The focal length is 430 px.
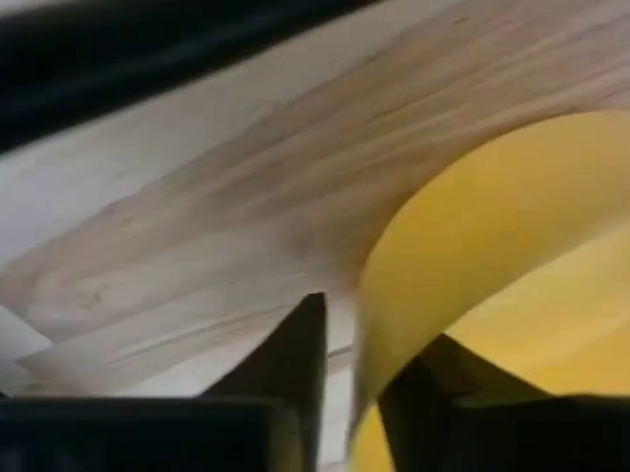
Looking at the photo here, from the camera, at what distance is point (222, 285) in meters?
0.12

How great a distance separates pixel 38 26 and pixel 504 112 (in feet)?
0.31

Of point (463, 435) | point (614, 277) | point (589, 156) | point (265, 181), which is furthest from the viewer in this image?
point (614, 277)

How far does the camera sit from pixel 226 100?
8.7cm

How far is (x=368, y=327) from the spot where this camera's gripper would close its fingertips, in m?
0.01

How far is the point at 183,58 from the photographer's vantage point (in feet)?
0.27

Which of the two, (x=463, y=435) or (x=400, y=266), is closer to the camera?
(x=463, y=435)

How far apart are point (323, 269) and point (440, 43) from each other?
64 mm

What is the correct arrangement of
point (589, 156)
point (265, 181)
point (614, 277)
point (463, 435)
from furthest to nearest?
point (614, 277), point (265, 181), point (589, 156), point (463, 435)

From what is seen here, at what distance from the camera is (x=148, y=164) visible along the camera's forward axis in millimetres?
94

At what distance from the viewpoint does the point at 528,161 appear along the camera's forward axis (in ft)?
0.28

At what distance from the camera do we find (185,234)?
10.6cm

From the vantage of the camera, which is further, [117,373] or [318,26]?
[117,373]

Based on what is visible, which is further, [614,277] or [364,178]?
[614,277]

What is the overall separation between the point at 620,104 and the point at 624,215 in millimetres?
48

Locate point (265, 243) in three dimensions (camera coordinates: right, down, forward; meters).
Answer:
(-0.013, 0.002, 0.111)

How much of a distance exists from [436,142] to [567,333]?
0.08 m

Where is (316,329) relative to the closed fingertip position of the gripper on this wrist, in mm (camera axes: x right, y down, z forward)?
(-8, -2, -27)

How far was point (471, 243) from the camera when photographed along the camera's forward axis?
7.8 centimetres

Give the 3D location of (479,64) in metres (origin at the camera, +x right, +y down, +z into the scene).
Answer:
(0.034, -0.035, 0.088)

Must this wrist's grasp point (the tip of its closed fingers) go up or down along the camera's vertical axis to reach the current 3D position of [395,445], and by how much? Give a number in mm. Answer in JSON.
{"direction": "down", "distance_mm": 21}

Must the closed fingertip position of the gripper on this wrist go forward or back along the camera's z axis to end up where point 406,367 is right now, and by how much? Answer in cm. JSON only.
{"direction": "back", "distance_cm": 3.4}

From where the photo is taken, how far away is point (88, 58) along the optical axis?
0.08 meters

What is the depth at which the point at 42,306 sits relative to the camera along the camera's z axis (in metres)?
0.12

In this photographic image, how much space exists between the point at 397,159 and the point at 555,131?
3.4 centimetres

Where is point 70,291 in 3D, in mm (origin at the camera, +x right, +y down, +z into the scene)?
(-67, 15, 115)

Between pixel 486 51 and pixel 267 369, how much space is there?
0.246 feet
